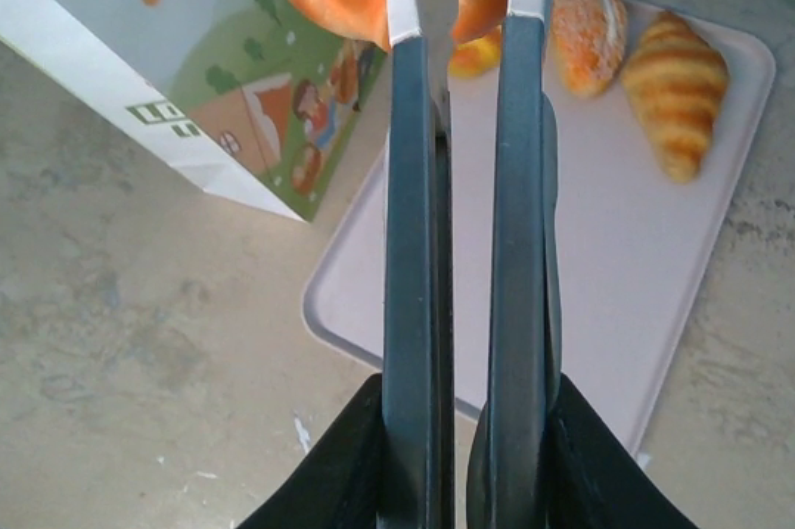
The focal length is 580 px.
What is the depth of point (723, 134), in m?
0.467
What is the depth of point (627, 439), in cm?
39.4
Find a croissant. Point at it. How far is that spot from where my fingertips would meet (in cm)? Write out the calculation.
Where the fingertips would meet: at (467, 402), depth: about 9.6 cm
Croissant: at (676, 77), depth: about 44.2 cm
Forward = object depth - fingertip depth = 44.2 - 9.6 = 34.6 cm
Right of the fingertips: about 16.5 cm
Down from the fingertips: about -13.1 cm
Straight-line distance = sqrt(forward^2 + right^2 + down^2) = sqrt(34.6^2 + 16.5^2 + (-13.1)^2) = 40.5 cm
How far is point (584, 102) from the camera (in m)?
0.493
